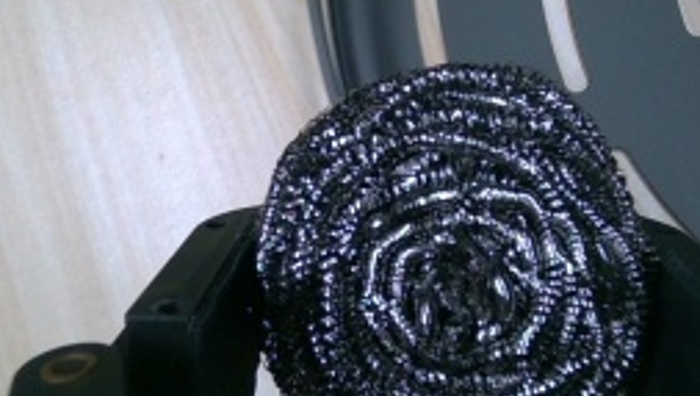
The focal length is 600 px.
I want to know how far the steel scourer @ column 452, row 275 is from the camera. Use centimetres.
Around 6.6 cm.
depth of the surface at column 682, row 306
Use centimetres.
Around 7.0 cm.
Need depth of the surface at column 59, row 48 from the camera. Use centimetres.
Around 21.4 cm.
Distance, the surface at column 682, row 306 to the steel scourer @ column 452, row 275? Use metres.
Around 0.029 m.
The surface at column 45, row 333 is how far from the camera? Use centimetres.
Around 20.7 cm.
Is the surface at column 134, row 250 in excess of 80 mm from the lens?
Yes.
